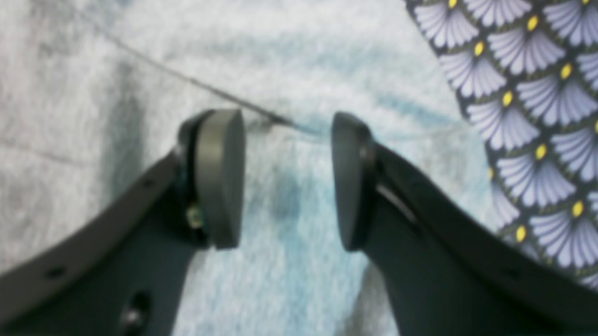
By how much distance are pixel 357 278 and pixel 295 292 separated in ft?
0.091

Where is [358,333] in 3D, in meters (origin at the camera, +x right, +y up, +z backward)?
(0.025, -0.070, -0.142)

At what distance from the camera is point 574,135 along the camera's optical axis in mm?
162

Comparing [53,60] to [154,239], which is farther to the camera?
[53,60]

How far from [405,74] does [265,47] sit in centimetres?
6.9

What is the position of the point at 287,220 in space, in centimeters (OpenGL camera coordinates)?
(-0.5, -2.3, -14.6)

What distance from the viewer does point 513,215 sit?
0.511ft

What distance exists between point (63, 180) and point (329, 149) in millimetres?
117

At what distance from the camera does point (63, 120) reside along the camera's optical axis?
0.141 metres

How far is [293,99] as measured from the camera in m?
0.151

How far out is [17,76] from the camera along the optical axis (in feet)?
0.461

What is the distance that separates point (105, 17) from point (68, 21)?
0.65 inches

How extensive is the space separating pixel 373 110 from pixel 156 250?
11.5 cm

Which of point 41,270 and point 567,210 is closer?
point 41,270

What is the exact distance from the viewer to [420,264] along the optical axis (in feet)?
0.233

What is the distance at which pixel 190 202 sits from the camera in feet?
0.288

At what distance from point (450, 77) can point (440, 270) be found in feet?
0.418

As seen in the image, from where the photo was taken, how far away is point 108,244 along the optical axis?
0.201 ft

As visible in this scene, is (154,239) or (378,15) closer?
(154,239)

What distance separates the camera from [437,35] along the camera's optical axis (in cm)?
16.6

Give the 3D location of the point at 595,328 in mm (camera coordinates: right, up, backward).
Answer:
(39, -21, -45)
